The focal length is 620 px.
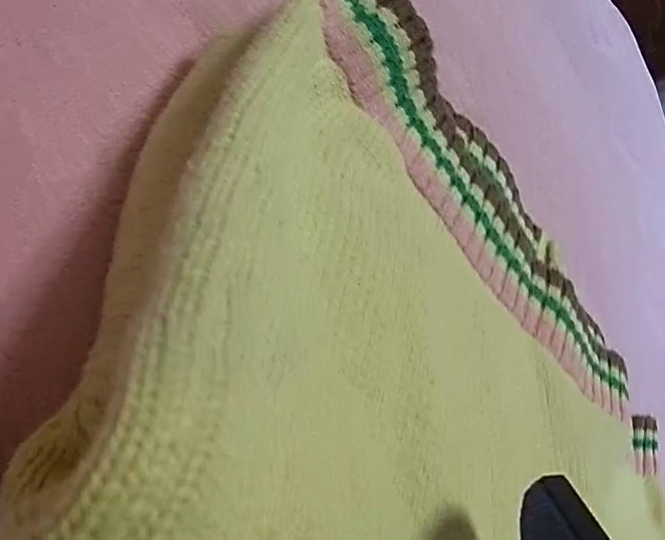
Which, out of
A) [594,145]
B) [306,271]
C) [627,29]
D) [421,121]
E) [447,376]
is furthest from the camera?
[627,29]

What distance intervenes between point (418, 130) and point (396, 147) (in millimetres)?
14

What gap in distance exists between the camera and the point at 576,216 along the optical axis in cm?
35.7

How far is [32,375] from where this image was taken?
96 mm

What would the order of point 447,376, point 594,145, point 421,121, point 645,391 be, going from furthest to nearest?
point 594,145
point 645,391
point 421,121
point 447,376

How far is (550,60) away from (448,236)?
370mm

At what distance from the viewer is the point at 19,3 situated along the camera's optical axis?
120 millimetres

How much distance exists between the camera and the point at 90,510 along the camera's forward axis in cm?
5.8

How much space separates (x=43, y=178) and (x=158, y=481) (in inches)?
2.89

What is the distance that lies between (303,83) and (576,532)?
0.109 m

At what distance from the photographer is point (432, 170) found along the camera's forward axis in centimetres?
17.9

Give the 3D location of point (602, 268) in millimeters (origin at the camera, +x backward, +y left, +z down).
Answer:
(-363, -170, -3)

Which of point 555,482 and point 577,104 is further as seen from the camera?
point 577,104

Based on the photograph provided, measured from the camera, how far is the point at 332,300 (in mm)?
119

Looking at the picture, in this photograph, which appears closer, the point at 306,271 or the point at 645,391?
the point at 306,271

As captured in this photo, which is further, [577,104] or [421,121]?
[577,104]

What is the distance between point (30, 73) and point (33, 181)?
27mm

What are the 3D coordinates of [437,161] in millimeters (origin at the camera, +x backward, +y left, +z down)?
(-182, -32, -33)

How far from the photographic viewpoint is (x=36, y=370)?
0.319 feet

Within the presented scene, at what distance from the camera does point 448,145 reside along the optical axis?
0.188 meters

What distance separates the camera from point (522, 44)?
0.414 m

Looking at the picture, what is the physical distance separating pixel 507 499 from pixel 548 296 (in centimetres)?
9.6

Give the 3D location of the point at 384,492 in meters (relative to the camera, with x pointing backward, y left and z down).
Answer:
(-0.108, -0.010, 0.041)
